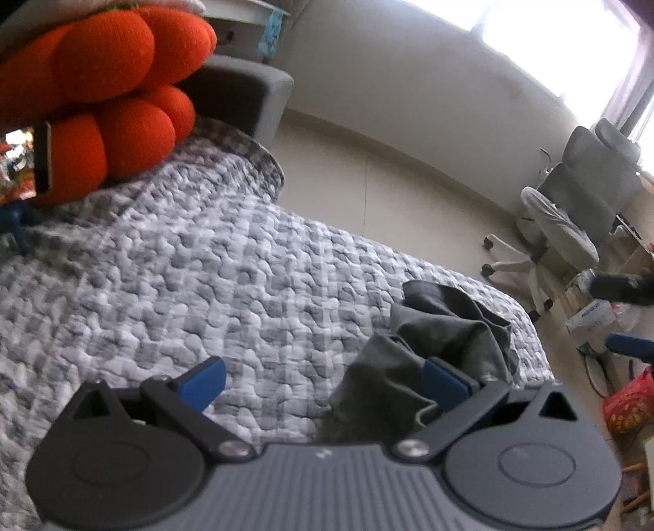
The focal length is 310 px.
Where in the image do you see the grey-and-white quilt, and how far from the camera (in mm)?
(204,278), 269 mm

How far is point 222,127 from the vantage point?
494 millimetres

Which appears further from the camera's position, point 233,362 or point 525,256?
point 525,256

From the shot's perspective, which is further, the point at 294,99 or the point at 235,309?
the point at 294,99

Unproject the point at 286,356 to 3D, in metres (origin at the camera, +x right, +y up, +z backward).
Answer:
(-0.031, -0.059, -0.258)

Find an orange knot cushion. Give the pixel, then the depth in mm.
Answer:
(110, 94), 247 mm

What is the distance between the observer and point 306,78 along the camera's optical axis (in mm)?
1664

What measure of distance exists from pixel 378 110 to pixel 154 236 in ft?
6.390

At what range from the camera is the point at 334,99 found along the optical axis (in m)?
1.750

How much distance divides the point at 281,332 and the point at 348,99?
196.2cm

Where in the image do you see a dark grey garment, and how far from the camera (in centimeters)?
(445, 331), 24.2 centimeters

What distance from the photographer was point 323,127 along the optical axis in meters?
1.876

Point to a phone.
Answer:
(24, 163)

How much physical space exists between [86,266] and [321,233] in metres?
0.289

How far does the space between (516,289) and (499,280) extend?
0.134 meters

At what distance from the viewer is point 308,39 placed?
146.6 cm

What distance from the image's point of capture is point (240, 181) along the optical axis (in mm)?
484

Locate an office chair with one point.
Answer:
(572, 216)

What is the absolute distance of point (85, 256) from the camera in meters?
0.238

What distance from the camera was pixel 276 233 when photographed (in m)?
0.360

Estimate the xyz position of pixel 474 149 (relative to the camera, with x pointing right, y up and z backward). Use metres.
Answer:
(1.080, 0.988, -1.819)

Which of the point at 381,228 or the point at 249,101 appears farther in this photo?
the point at 381,228
